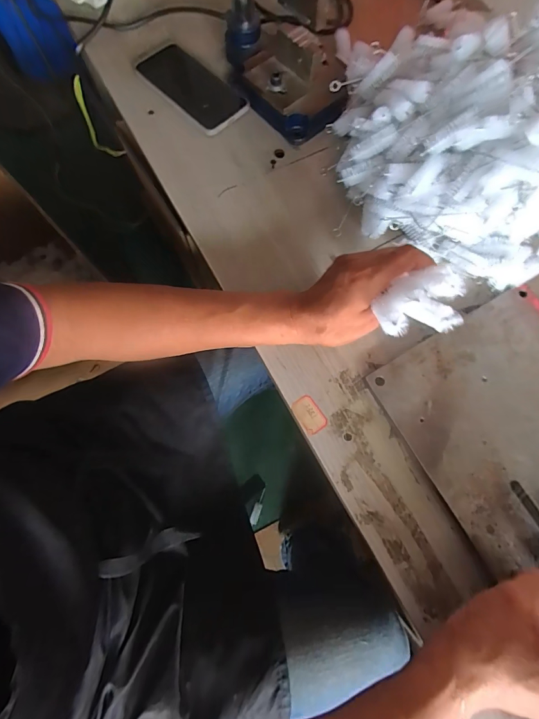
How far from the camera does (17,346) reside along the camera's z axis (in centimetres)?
29.7

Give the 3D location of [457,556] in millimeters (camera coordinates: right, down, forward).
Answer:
(173, 178, 347)

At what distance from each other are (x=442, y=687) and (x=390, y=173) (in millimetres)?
430

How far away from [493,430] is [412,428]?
3.21 inches

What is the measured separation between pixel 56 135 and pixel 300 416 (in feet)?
4.695

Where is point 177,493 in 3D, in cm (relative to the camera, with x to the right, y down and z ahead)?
(-12.3, 17.7, 51.0)

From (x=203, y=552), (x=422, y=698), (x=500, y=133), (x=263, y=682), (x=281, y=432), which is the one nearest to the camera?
(x=422, y=698)

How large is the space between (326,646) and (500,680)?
222 millimetres

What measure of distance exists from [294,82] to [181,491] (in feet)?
1.848

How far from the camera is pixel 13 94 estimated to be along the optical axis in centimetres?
112.5

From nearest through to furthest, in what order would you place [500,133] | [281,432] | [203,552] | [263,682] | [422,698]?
[422,698]
[500,133]
[263,682]
[203,552]
[281,432]

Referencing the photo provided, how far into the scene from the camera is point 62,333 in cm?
33.8

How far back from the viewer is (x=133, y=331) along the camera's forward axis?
35.2 centimetres

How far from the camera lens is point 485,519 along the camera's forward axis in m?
0.347

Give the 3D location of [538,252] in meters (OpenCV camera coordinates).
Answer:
(0.303, -0.123, 0.387)

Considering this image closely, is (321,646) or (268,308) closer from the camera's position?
(268,308)

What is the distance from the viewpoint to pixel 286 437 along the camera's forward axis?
110.2 centimetres

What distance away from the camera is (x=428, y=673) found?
28.7 centimetres

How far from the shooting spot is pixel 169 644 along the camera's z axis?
1.408 feet

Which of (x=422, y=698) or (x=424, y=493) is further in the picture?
(x=424, y=493)

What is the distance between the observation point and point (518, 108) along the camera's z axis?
0.306 meters

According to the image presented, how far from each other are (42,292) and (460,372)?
41.8cm

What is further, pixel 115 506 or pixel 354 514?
pixel 115 506
